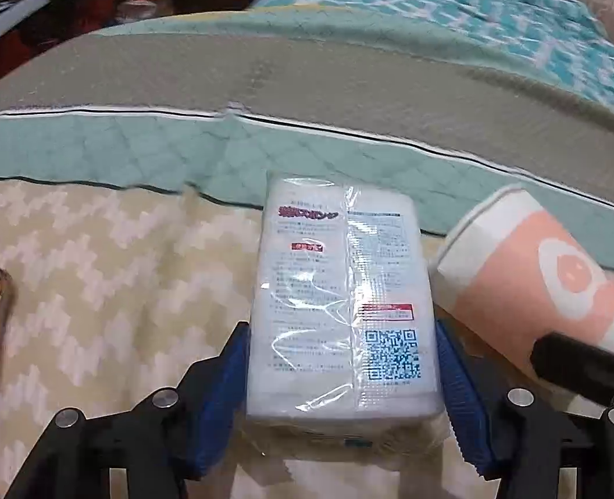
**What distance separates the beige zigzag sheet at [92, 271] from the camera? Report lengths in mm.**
150 mm

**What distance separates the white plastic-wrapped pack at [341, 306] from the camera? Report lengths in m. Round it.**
0.11 m

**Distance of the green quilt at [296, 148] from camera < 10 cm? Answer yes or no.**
no

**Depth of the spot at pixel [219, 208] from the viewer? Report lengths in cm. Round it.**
18 cm

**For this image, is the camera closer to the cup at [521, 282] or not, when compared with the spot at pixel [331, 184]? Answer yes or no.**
yes

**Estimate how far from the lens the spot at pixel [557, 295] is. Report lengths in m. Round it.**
0.11 m

